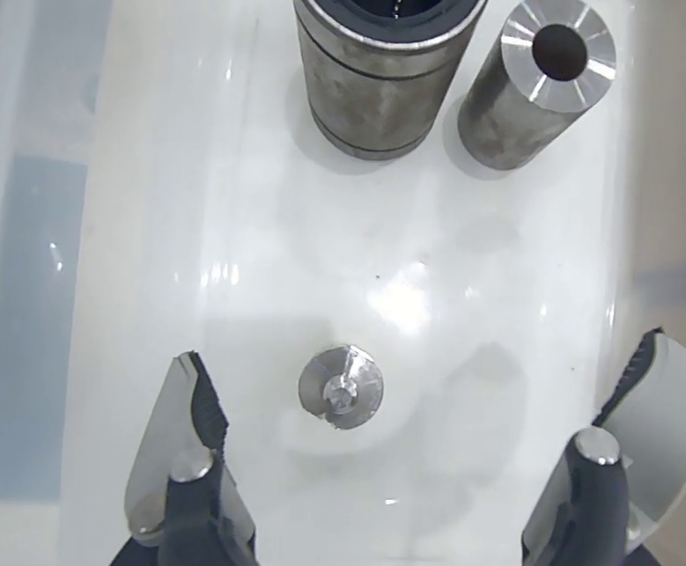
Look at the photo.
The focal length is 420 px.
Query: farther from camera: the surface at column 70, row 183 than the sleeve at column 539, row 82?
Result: Yes.
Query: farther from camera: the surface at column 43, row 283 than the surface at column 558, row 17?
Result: Yes.
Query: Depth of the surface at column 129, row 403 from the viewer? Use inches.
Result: It's roughly 7 inches from the lens.
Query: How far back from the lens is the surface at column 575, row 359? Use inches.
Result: The camera is 7 inches from the surface at column 575, row 359.
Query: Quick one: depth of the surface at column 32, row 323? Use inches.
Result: 7 inches, roughly.
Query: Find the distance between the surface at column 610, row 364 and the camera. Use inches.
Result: I'd estimate 7 inches.
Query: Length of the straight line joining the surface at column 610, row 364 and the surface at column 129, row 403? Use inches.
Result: About 8 inches.
